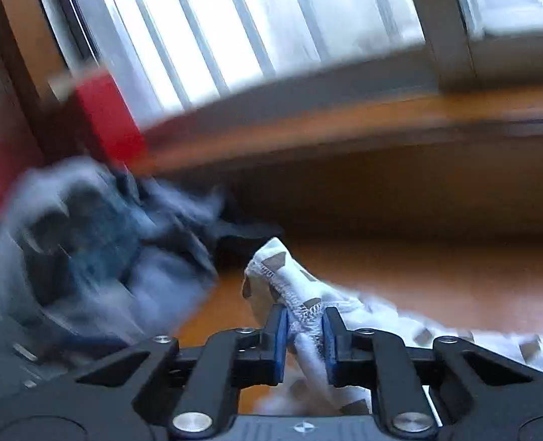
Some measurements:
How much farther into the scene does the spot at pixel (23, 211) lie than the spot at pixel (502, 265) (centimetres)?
9.7 cm
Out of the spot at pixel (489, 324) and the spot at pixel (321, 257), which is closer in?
The spot at pixel (489, 324)
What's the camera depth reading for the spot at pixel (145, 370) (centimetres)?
7.1 cm
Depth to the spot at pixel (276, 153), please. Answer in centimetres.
34.9 cm
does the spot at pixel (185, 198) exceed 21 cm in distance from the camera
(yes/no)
Yes
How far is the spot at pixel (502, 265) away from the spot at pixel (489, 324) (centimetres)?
5.6 cm
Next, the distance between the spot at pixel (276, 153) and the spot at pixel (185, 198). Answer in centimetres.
12.6 cm
